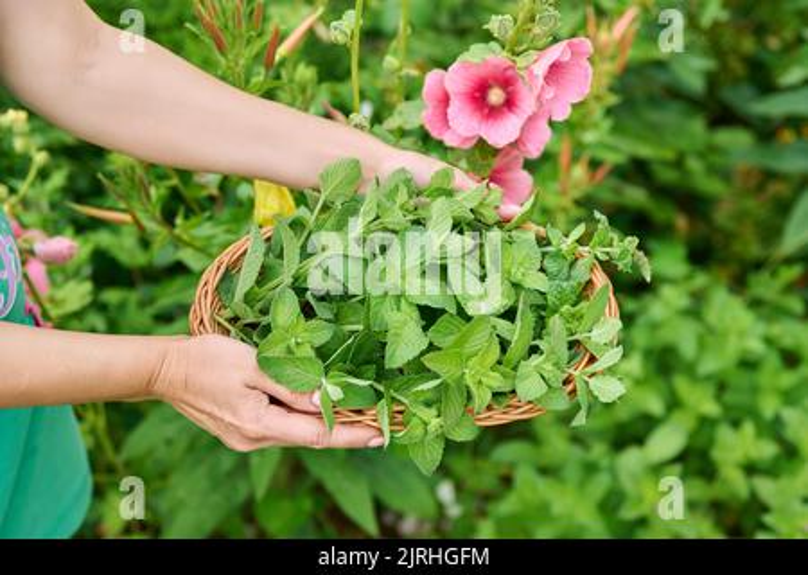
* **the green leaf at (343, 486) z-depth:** 5.4ft
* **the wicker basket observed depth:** 3.9ft
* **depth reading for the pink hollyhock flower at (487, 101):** 4.3ft
